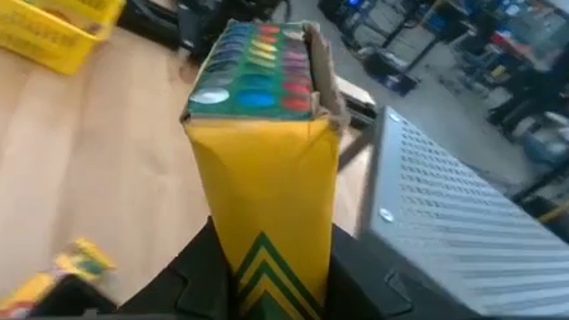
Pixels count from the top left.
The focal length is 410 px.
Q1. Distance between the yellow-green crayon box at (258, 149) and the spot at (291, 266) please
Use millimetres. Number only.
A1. 24

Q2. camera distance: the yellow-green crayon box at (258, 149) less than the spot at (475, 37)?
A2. Yes

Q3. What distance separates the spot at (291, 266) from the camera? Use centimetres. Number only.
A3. 7.6

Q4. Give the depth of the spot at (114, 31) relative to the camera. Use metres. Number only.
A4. 0.487

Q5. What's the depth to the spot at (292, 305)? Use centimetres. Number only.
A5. 8.0

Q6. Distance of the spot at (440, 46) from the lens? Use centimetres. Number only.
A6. 454.4

